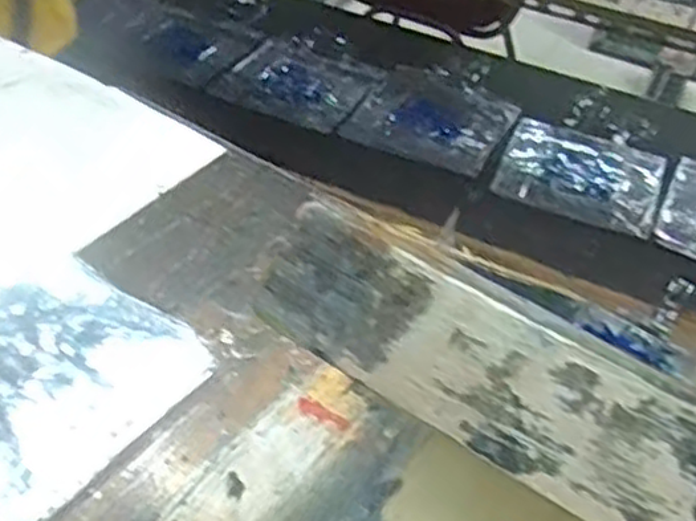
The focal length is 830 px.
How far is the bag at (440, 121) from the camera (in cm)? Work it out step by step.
Edge pixels: (336, 132), (520, 110)
Physical size ≈ 33.8 cm
Apparent size = √((520 - 336)² + (132 - 110)²) = 185 px
Distance = focal length · physical size / apparent size = 830 · 33.8 / 185 = 151.6 cm
